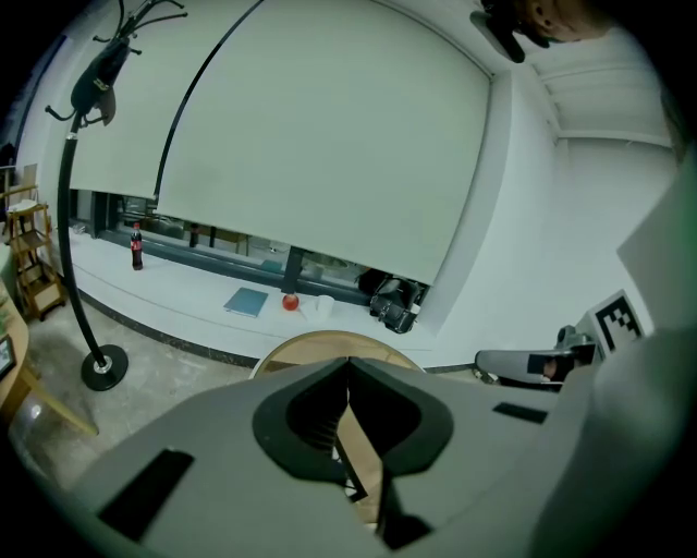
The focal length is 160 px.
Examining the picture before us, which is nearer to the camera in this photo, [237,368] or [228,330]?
[228,330]

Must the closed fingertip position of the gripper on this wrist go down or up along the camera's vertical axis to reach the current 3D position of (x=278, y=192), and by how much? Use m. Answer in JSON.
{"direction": "up", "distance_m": 0.444}

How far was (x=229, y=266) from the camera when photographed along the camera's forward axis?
2.759 feet

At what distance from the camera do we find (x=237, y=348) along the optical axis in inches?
27.44

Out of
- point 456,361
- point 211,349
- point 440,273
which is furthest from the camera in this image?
point 456,361

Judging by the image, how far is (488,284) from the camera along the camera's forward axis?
0.92 metres

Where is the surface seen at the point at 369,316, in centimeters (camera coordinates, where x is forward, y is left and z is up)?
(99.1, -12.7, -23.1)

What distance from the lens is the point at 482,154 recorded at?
2.536ft

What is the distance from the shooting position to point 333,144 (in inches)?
24.87

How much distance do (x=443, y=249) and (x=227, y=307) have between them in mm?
1220

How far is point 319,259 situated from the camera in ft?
4.28

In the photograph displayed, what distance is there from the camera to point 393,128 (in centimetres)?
64.5

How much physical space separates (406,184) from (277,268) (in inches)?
37.18

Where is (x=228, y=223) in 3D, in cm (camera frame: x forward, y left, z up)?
(65.3, 56.6, 25.9)

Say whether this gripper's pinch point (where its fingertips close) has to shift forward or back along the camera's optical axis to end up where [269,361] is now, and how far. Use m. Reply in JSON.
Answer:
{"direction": "forward", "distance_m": 0.305}

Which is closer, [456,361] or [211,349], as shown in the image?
[211,349]

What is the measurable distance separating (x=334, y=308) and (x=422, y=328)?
61.5 centimetres

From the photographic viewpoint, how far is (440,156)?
743mm

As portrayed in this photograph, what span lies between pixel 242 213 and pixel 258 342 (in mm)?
616

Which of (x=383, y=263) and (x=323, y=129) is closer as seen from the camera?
(x=323, y=129)

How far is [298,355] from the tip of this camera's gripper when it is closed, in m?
0.50

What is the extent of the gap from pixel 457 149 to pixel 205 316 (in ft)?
5.35

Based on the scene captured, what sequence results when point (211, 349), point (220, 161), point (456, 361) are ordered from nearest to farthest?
1. point (220, 161)
2. point (211, 349)
3. point (456, 361)

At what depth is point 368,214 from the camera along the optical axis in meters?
0.79

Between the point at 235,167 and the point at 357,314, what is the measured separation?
0.99 meters

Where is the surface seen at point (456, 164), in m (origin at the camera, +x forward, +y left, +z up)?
(0.776, -0.655, 0.700)

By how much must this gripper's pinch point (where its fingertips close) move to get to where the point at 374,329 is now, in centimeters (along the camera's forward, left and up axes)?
(76.1, -12.9, -22.3)
